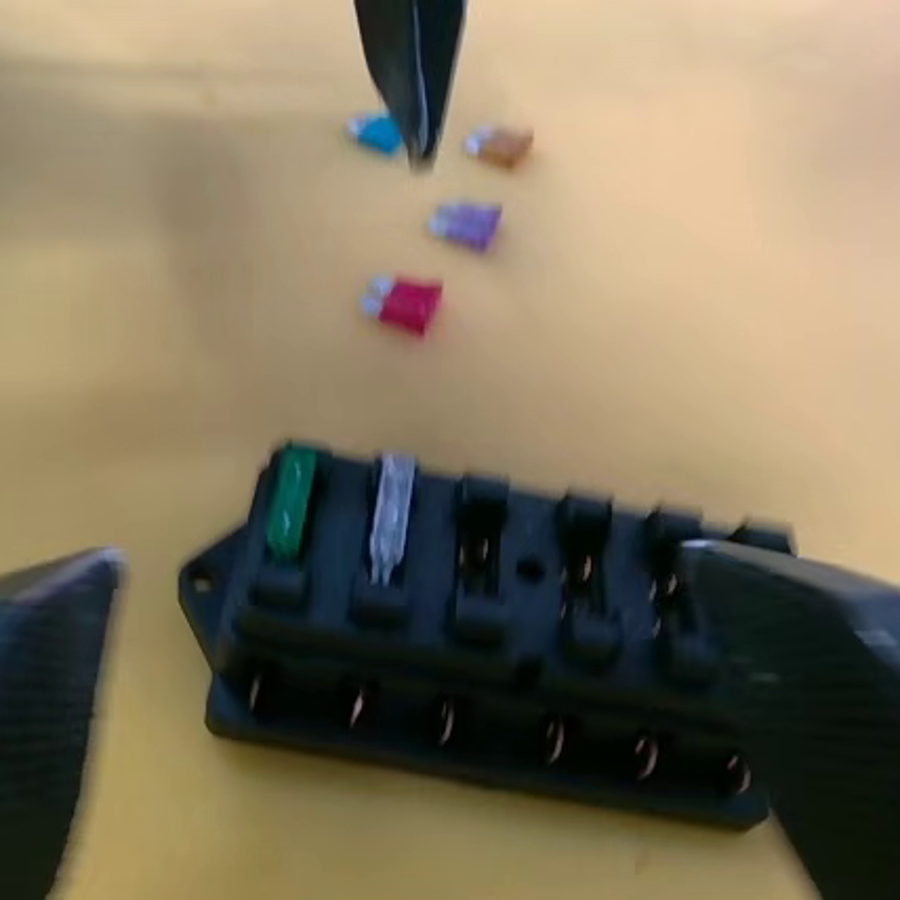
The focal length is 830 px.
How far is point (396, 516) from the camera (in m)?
0.146
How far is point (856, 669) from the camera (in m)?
0.070
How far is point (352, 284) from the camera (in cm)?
22.8
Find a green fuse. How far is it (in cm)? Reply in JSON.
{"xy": [293, 495], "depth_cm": 14.5}
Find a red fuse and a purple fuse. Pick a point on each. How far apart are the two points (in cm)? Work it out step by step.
Red fuse: pixel (404, 303), depth ~ 21.7 cm
Purple fuse: pixel (469, 226), depth ~ 24.6 cm
Gap across the image ~ 3.8 cm
Depth gap = 24.6 - 21.7 = 2.9 cm
Distance = sqrt(gap across the image**2 + depth gap**2) = sqrt(3.8**2 + 2.9**2) = 4.8 cm
